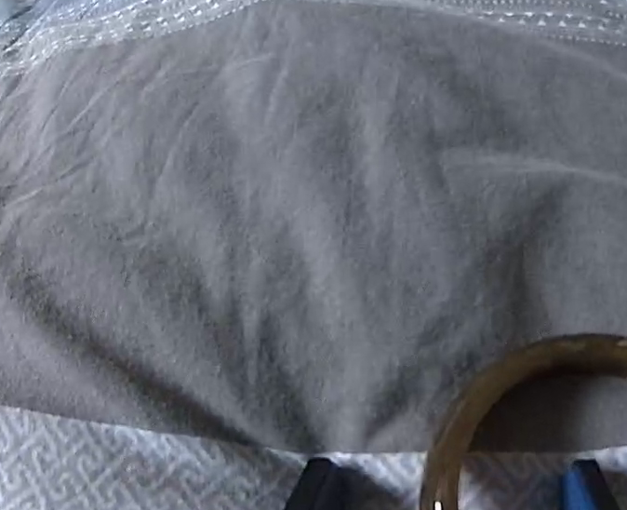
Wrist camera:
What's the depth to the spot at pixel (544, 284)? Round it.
12 centimeters
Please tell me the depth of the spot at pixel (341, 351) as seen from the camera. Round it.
11 centimeters
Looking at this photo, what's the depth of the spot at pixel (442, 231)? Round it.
13 centimeters
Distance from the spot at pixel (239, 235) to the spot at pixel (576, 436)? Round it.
8 centimeters
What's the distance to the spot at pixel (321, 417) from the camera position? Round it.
10 centimeters
